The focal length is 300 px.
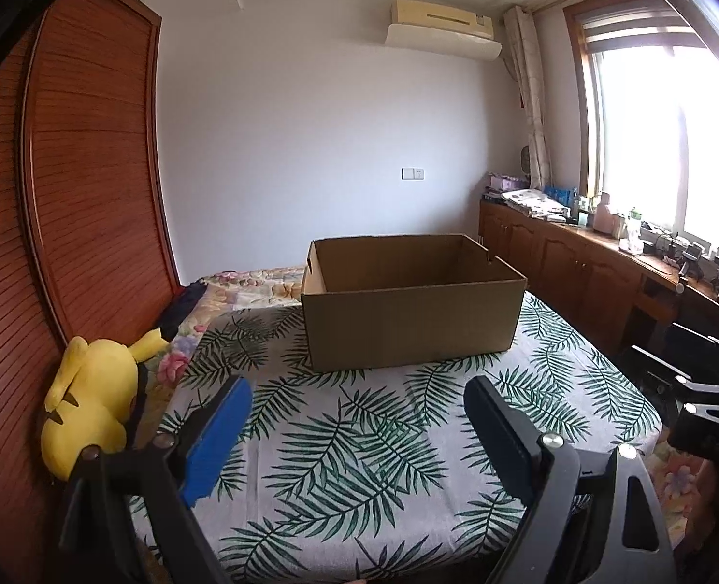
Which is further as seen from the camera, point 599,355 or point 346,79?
point 346,79

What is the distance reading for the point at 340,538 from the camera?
18.5 centimetres

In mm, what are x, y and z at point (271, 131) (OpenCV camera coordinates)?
(-612, -1119, 1789)

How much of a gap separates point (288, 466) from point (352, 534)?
0.099m

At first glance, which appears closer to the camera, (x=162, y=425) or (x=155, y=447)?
(x=155, y=447)

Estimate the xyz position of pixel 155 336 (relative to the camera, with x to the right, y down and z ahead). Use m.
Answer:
(-0.504, 0.108, 0.602)

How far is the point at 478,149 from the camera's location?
2.026 metres

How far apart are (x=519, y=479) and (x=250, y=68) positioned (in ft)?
7.719

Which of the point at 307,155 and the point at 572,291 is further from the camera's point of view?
the point at 307,155

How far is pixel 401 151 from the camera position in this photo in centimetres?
198.1

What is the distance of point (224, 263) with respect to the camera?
2.143 meters

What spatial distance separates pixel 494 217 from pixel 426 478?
2.170 meters

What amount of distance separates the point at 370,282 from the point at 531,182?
1.913 meters

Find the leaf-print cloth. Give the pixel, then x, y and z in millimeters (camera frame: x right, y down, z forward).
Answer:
(362, 441), at (3, 159, 289)

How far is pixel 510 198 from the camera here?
1.732 meters

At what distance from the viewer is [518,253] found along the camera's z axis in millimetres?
1811

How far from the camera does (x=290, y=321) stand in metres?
0.520

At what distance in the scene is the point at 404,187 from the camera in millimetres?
2101
